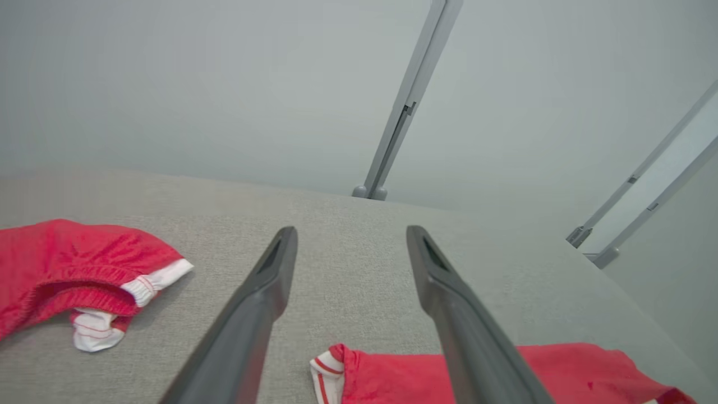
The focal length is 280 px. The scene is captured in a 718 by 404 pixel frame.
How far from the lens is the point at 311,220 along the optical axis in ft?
1.339

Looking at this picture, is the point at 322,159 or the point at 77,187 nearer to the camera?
the point at 77,187

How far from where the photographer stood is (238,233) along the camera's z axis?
0.343 meters

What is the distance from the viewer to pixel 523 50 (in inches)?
26.54

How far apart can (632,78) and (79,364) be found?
4.322 ft

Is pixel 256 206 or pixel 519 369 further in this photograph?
pixel 256 206

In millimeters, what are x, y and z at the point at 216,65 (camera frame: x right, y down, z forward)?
(-285, -303, 542)

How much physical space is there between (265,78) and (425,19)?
0.368 m

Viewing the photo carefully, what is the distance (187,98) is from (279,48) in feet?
0.723

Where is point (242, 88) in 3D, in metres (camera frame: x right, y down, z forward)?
(-0.249, -0.271, 0.581)

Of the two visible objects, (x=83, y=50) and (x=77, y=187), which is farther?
(x=83, y=50)

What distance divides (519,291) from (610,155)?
955 mm

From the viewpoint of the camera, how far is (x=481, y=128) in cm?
79.1

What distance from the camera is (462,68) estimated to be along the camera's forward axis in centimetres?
67.2

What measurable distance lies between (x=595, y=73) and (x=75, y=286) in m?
1.153

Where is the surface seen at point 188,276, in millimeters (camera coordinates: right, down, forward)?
(-170, 61, 272)

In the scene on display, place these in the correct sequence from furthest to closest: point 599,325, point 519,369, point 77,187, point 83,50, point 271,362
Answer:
point 83,50 > point 599,325 > point 77,187 > point 271,362 > point 519,369

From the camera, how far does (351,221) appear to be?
43.3 centimetres

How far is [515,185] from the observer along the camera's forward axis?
0.968 metres

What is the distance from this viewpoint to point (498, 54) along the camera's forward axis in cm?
66.9

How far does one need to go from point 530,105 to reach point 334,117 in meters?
0.573

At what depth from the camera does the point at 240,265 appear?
301 millimetres

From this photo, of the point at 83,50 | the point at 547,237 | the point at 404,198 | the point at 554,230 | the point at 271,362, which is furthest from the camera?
the point at 554,230
